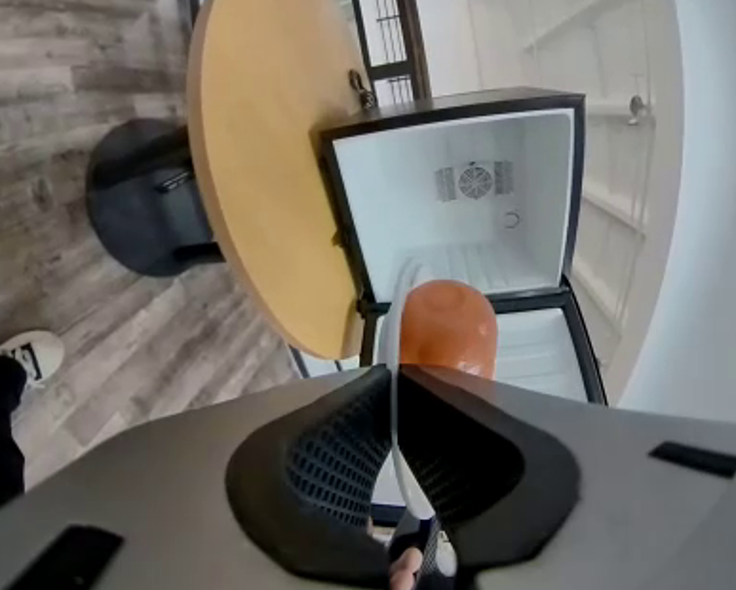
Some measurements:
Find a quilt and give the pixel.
This image doesn't seem to have a quilt in it.

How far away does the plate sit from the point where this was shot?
The distance from the camera to the plate is 11.3 centimeters.

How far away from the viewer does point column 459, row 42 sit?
The z-distance from the camera to point column 459, row 42 is 288.3 centimeters.

